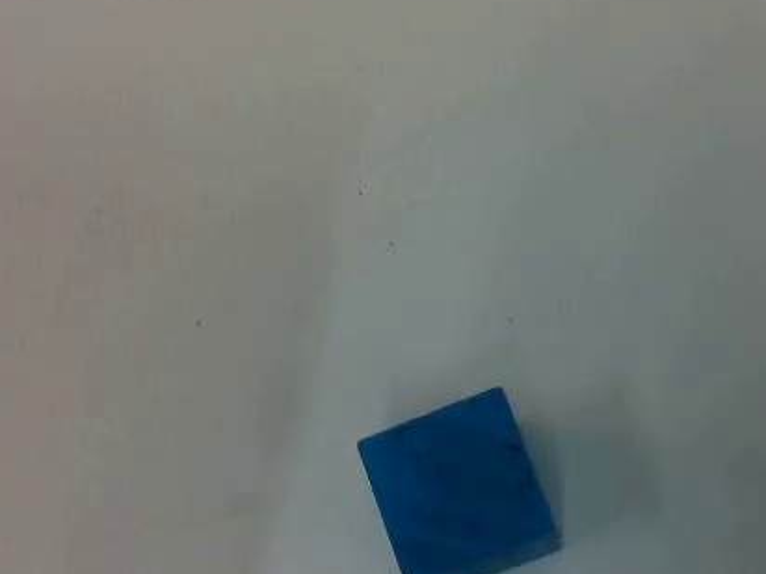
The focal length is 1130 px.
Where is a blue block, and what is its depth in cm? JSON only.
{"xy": [465, 509], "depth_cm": 34.5}
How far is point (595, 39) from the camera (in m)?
0.43
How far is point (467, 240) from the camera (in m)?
0.42
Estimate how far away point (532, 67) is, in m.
0.43
